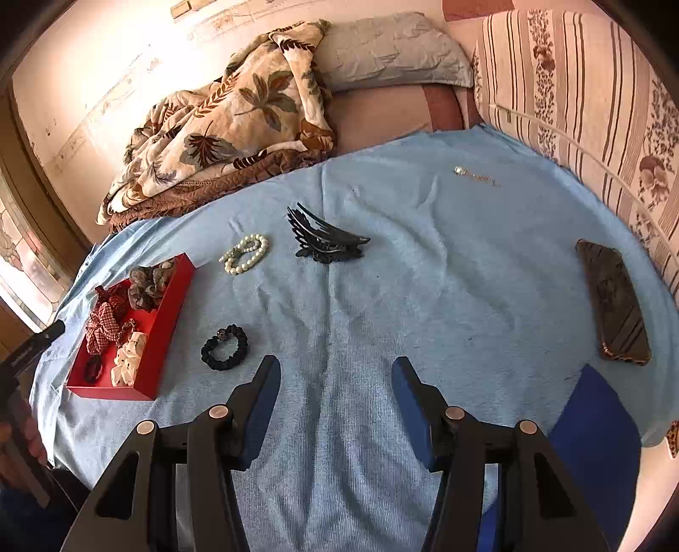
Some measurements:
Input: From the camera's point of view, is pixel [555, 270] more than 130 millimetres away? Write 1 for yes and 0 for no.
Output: 1
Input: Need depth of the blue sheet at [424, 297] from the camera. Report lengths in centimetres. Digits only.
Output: 23.9
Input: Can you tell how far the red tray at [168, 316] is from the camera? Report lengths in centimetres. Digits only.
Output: 29.9
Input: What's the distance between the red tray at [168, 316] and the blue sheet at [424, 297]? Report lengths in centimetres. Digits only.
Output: 31.8
